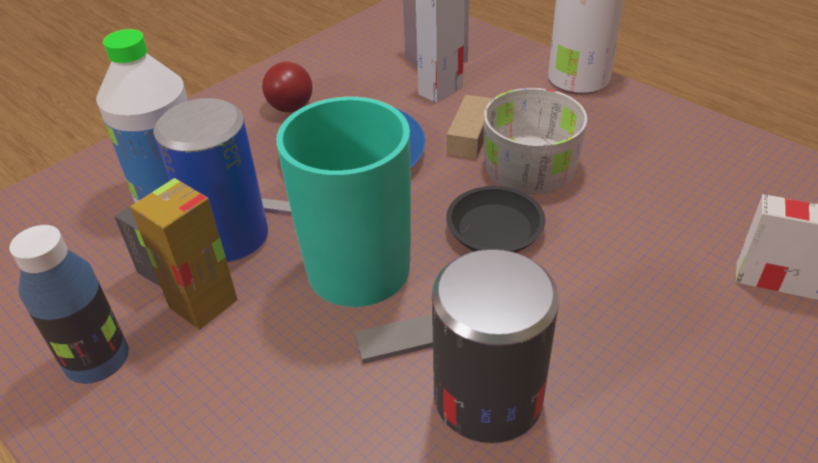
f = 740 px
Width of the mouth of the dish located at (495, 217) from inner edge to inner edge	7.4 centimetres
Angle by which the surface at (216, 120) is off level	0°
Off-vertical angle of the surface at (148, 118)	0°
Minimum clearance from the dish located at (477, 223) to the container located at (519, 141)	1.0 centimetres
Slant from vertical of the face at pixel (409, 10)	0°
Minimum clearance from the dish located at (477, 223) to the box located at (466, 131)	5.7 centimetres
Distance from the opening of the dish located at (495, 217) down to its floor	1.2 centimetres
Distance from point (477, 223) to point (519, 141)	12.0 centimetres
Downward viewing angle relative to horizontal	43°
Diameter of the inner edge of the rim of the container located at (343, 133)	8.3 centimetres
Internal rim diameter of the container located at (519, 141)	8.6 centimetres
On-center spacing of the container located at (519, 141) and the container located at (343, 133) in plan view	20.0 centimetres
